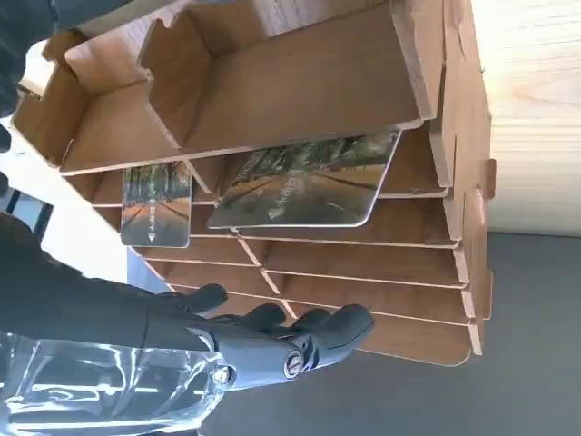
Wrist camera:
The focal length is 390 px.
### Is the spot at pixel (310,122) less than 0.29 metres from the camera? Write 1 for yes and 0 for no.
1

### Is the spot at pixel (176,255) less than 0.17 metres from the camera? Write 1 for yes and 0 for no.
0

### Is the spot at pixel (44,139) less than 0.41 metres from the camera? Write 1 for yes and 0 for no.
1

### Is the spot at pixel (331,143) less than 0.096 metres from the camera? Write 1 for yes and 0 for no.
0

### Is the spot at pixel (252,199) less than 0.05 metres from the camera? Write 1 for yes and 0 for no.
0

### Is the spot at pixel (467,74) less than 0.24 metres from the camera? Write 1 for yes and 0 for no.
1

